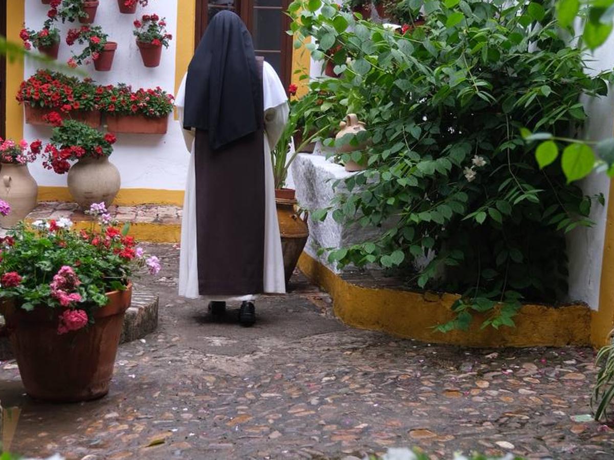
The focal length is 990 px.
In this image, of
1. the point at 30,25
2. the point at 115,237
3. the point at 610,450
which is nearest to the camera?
the point at 610,450

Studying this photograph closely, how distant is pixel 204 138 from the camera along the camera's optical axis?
5871 mm

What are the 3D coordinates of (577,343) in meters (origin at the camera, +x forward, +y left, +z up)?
(5.21, -1.42, -0.60)

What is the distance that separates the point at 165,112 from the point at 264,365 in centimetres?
452

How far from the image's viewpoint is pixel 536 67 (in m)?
4.97

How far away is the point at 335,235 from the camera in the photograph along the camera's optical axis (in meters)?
6.63

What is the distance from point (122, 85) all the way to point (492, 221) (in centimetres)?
484

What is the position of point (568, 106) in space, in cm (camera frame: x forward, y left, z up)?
(486, -128, 60)

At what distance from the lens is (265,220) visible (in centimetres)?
596

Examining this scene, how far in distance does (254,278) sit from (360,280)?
0.63 metres

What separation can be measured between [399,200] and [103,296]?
180 cm

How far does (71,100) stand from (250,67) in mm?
3437

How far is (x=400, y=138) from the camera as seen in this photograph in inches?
210

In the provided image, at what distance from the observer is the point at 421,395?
4445 mm

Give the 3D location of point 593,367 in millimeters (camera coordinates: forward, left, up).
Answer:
(4861, -1405, -676)

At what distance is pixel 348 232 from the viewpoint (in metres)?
6.42

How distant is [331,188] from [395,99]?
1430 millimetres

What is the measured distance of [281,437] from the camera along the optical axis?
151 inches

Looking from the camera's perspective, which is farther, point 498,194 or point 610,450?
point 498,194

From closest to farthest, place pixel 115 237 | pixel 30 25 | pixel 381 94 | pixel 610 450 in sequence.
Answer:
1. pixel 610 450
2. pixel 115 237
3. pixel 381 94
4. pixel 30 25

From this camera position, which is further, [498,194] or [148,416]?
[498,194]

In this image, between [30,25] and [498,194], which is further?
[30,25]

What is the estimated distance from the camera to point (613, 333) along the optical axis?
4.90 meters
